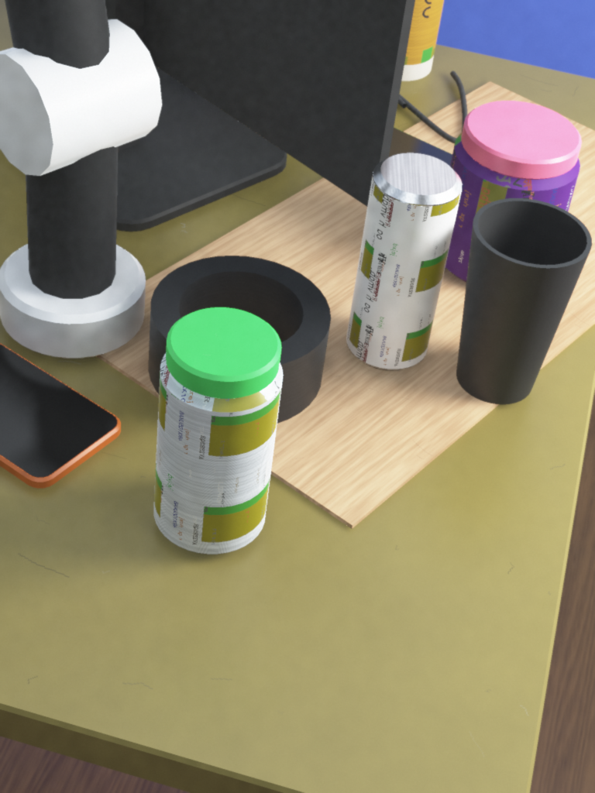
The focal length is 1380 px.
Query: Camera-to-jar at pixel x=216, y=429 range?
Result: 68.6 cm, roughly.
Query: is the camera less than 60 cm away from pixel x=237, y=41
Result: no
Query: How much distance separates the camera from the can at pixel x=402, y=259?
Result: About 82.0 cm.
